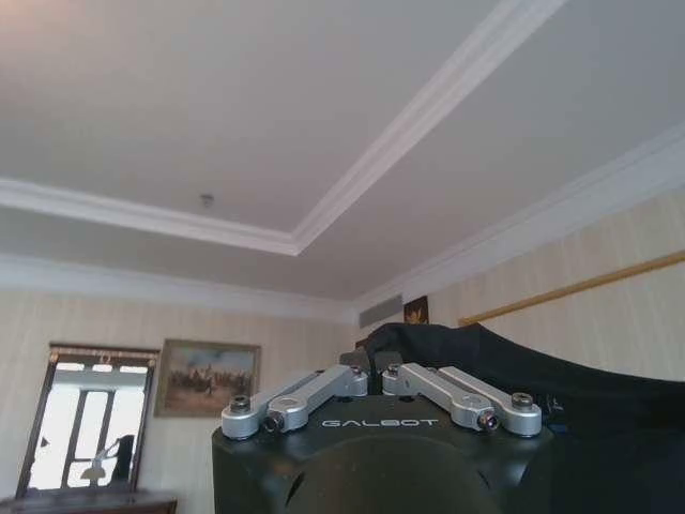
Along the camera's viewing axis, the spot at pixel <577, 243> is 7.1 feet out.
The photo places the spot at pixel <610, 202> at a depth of 6.7 feet.
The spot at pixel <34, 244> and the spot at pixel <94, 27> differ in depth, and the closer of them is the spot at pixel <94, 27>.
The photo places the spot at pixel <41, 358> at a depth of 9.8 feet.
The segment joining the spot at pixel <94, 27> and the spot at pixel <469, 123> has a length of 4.7 feet.
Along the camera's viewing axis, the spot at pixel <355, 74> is 5.4 feet out.
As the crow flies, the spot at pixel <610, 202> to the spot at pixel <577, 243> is 0.8 feet.
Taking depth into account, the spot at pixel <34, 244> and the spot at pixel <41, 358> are 2.7 feet apart.
